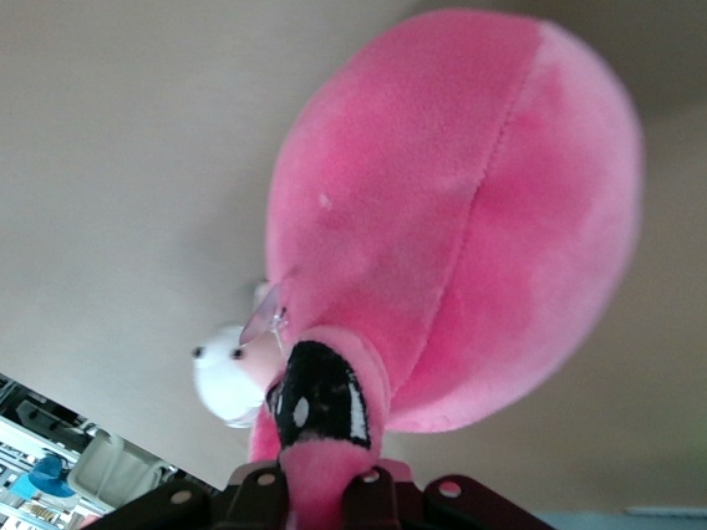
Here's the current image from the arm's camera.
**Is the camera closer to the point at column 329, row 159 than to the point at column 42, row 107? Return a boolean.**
True

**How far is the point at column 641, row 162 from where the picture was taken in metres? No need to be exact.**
0.34 metres.

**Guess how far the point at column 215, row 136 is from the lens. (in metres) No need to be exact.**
0.46 metres.

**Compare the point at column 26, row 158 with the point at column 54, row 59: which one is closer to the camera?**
The point at column 54, row 59.

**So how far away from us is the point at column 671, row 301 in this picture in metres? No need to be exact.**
0.42 metres.

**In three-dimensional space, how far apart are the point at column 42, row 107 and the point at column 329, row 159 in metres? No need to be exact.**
0.49 metres.

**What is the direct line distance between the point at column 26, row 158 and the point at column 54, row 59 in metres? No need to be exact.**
0.19 metres.

